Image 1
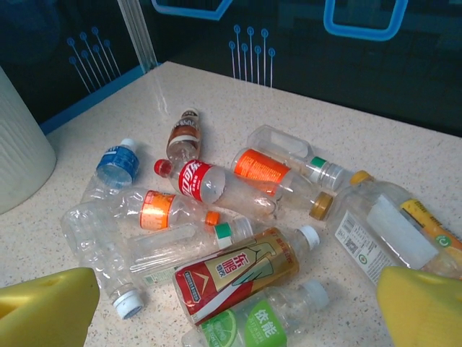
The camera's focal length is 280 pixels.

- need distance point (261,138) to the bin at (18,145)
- Looks like 40.9 centimetres.
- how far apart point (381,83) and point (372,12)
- roughly 12.8 centimetres
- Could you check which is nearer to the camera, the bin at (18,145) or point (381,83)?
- The bin at (18,145) is in front.
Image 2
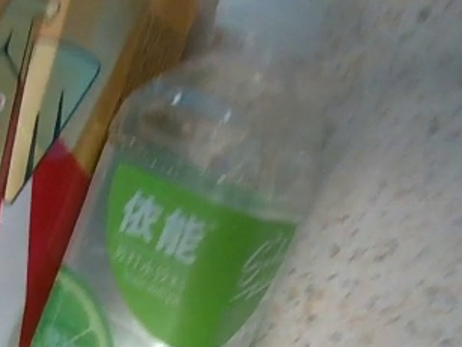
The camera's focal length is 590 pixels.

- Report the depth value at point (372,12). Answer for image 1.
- It's about 47.6 centimetres away.
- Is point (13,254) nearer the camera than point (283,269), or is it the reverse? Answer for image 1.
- Point (283,269) is nearer.
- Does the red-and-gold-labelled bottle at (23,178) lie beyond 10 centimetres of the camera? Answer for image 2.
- yes
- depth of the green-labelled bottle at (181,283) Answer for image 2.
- That's 15.7 centimetres.
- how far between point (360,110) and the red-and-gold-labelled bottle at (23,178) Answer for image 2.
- Straight line: 11.0 centimetres.
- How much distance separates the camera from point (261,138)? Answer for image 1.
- That's 47.9 centimetres.
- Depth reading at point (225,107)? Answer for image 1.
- The depth is 65.3 centimetres.
